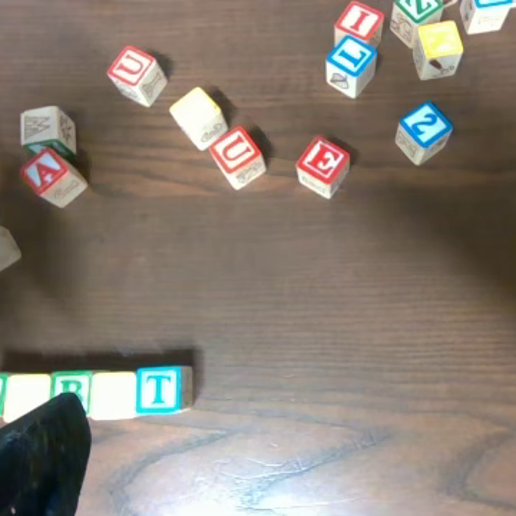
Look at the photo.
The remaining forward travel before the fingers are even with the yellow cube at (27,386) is 6.9 in.
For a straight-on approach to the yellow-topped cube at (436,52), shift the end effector 3.7 in right and 2.6 in up.
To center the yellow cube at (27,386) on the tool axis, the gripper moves 7.6 in left and 5.5 in down.
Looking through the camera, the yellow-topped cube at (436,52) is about 14.3 in away.
